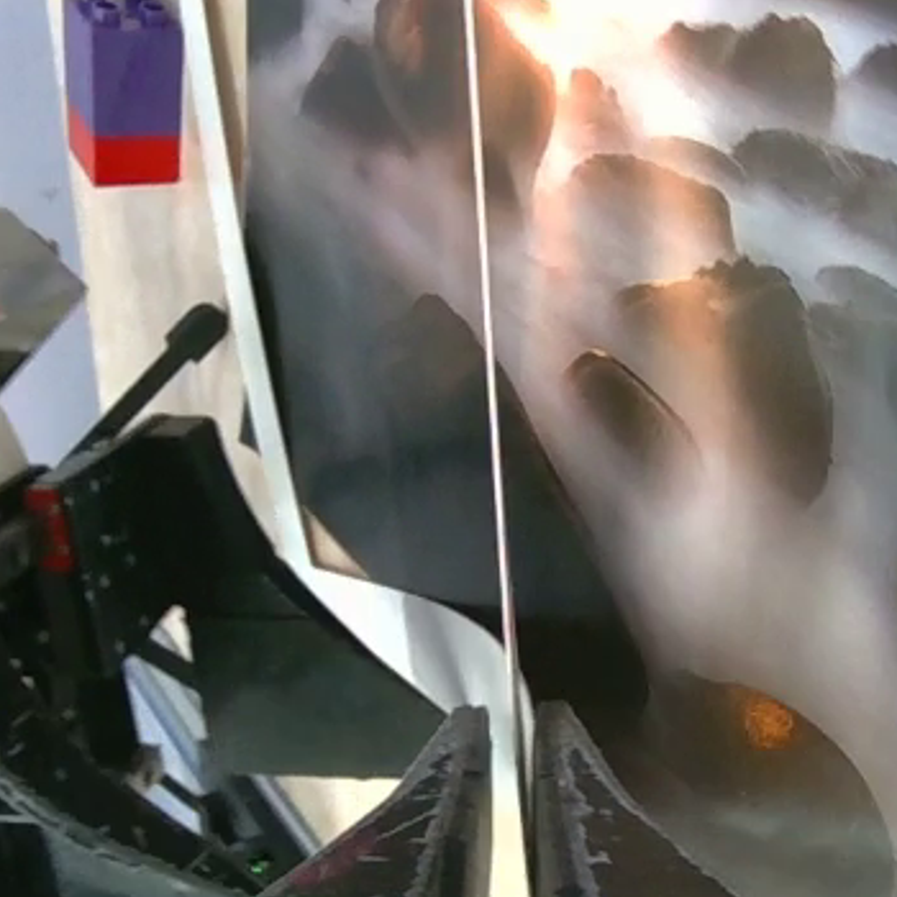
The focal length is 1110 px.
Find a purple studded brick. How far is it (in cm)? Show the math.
Location: (121, 29)
Edges: (65, 60), (180, 60)
Apparent size = 180 - 65 = 115 px
True size ≈ 4.0 cm
Depth = focal length * true size / apparent size = 1110 * 4.0 / 115 = 38.6 cm
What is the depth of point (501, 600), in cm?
28.4
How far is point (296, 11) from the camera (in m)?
0.302
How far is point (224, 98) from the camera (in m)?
0.358
